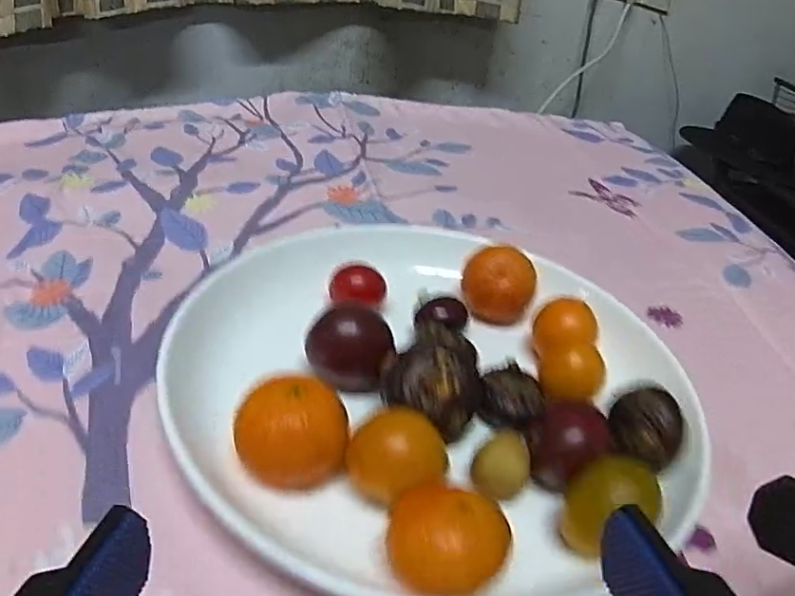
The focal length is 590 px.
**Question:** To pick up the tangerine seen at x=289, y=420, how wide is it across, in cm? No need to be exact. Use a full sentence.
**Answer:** From the image, the width of the tangerine seen at x=289, y=420 is estimated at 4 cm.

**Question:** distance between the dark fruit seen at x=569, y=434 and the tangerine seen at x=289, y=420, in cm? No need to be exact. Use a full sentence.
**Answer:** The 3D distance between the dark fruit seen at x=569, y=434 and the tangerine seen at x=289, y=420 comes to 11 cm.

